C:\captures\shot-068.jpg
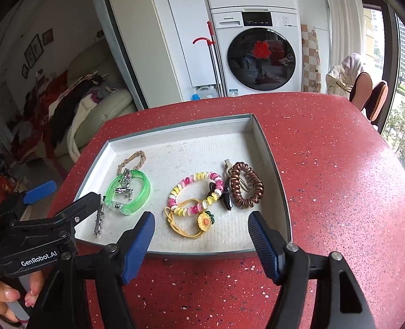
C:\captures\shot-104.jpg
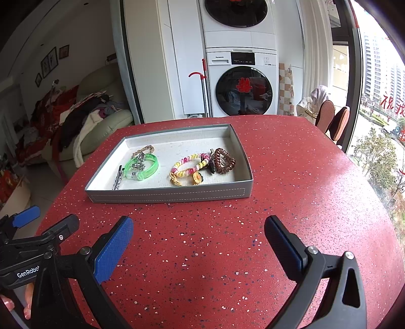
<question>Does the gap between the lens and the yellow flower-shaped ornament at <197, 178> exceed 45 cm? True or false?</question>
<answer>False</answer>
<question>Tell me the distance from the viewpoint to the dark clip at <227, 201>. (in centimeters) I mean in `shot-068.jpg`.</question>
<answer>18 cm</answer>
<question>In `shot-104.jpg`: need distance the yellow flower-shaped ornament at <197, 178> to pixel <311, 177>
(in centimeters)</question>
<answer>22 cm</answer>
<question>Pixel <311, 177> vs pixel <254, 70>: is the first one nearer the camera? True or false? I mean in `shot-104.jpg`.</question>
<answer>True</answer>
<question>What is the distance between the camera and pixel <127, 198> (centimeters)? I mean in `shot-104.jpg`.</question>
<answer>23 cm</answer>
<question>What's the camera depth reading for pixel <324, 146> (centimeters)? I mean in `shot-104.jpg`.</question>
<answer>31 cm</answer>
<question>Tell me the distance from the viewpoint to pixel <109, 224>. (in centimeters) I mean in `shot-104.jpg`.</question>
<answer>21 cm</answer>
